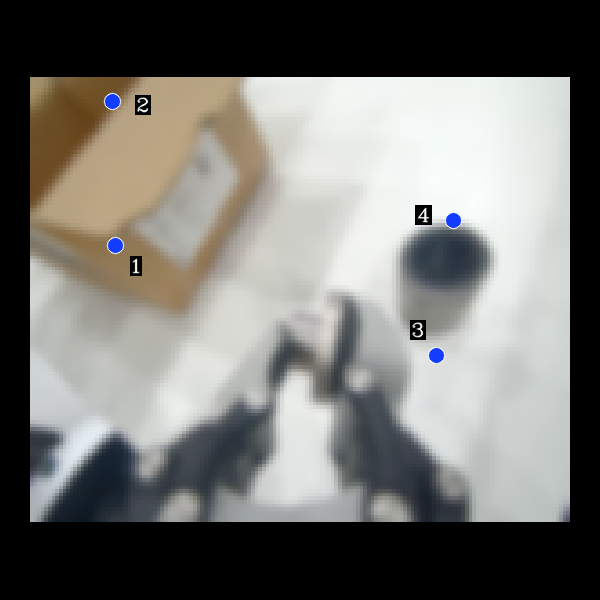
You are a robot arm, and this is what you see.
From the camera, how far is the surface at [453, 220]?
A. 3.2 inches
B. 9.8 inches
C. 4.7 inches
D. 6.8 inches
B. 9.8 inches
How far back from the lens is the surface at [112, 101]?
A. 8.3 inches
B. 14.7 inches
B. 14.7 inches
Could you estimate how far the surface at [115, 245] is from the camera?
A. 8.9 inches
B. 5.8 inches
A. 8.9 inches
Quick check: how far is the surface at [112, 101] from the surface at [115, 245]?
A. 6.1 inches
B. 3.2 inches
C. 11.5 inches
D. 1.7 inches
C. 11.5 inches
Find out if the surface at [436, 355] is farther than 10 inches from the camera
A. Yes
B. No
B. No
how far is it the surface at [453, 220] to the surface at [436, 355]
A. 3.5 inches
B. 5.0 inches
B. 5.0 inches
